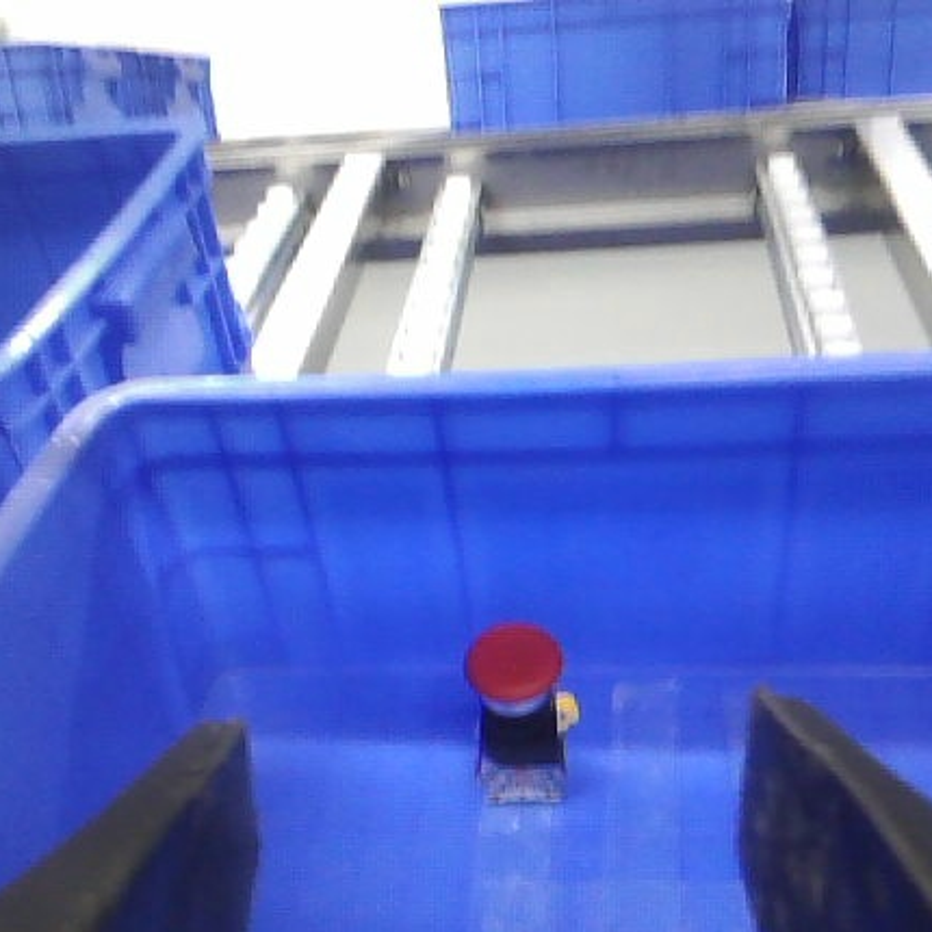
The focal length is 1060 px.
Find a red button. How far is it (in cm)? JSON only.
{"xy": [512, 659], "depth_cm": 41.6}
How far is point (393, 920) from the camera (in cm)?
42.3
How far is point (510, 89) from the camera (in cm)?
136.8
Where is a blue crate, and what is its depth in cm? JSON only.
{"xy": [16, 87], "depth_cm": 142.4}
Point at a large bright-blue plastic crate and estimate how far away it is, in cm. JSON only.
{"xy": [540, 63], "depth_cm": 135.1}
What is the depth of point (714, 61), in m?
1.338
